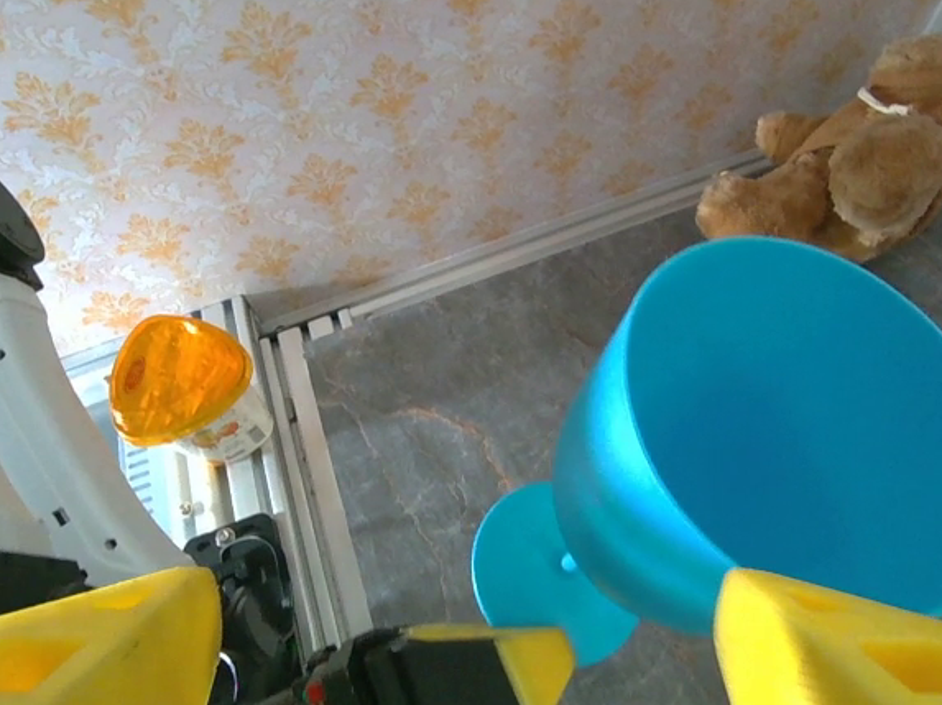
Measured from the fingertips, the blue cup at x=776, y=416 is 11 centimetres away.
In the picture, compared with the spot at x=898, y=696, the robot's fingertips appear higher.
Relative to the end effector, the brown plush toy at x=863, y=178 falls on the right.
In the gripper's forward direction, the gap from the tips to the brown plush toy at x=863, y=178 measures 33 centimetres.
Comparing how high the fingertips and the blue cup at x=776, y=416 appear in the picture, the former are lower.
